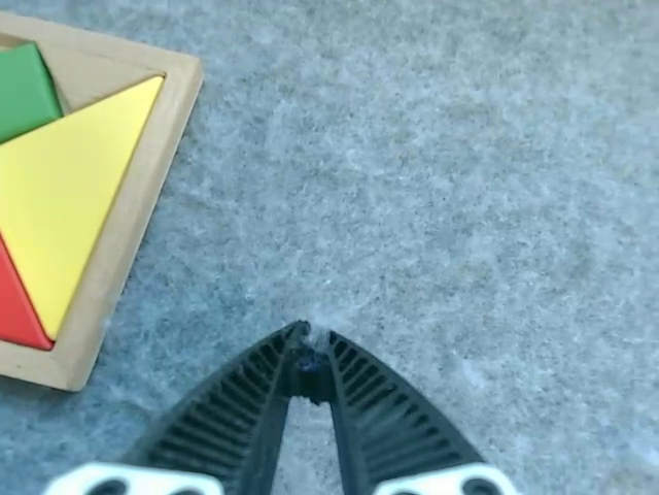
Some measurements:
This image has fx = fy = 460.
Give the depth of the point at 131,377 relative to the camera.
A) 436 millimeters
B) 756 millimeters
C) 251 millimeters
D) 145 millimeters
D)
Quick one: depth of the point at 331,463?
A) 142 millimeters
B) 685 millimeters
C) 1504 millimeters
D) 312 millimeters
A)
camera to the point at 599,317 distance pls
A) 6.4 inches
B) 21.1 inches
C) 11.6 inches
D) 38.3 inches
A)
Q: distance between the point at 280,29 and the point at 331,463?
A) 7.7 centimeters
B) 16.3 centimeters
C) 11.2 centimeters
B)
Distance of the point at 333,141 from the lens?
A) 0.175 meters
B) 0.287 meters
A)
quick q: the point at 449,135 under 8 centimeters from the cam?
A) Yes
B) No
B)
